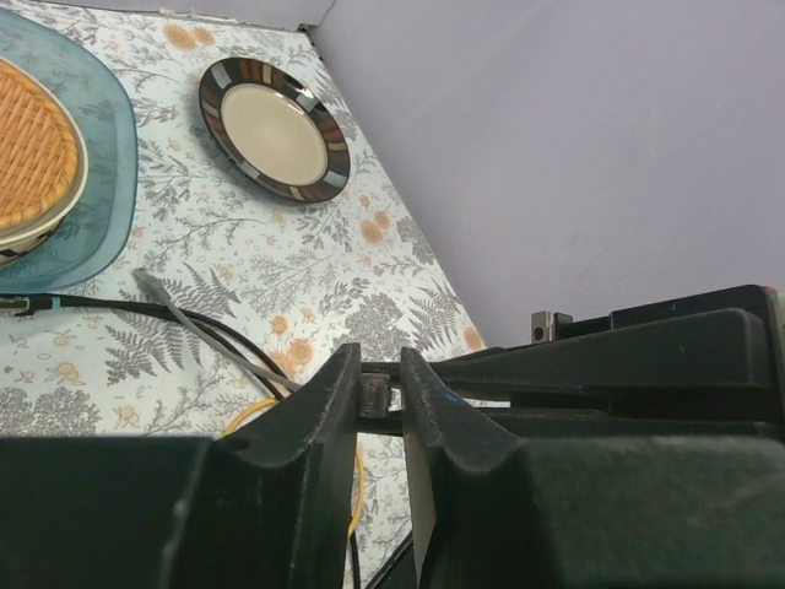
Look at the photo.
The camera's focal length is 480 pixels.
**is the teal tray at pixel (104, 238) on the gripper's right side
Options: Yes | No**
No

**What is the depth gap between the gripper fingertips and the teal tray at pixel (104, 238), along the approach direction only?
Options: 19.4cm | 40.2cm**
19.4cm

